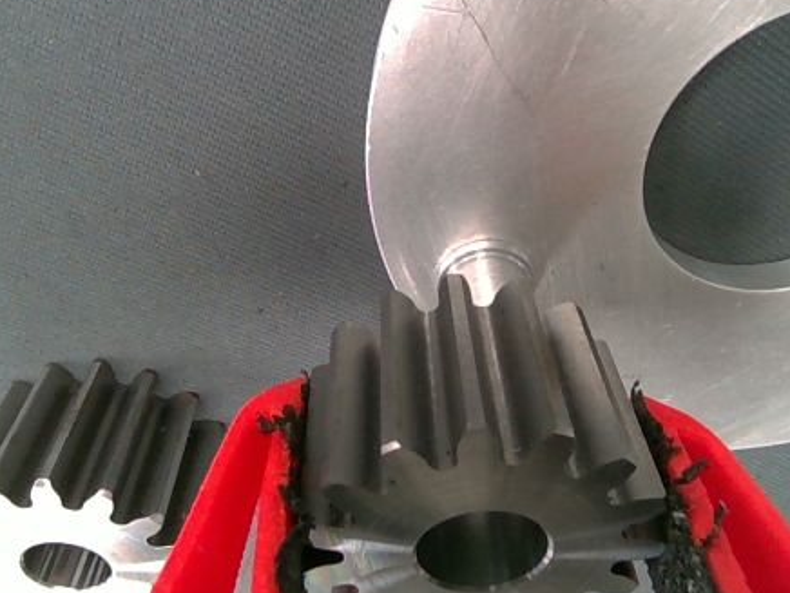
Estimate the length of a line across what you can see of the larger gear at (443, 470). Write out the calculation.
Actual size ≈ 3.8 cm
Edge pixels: (311, 510), (632, 414)
Size in the image = √((632 − 311)² + (510 − 414)²) = 335 px
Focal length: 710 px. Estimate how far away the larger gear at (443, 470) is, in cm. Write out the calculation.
Depth = focal length × actual size ÷ size in the image = 710 × 3.8 ÷ 335 = 8.1 cm
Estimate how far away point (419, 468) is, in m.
0.074
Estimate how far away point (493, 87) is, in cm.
10.4
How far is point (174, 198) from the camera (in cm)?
12.2
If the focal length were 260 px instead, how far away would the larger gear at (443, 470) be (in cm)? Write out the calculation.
Depth = focal length × actual size ÷ size in the image = 260 × 3.8 ÷ 335 = 2.9 cm
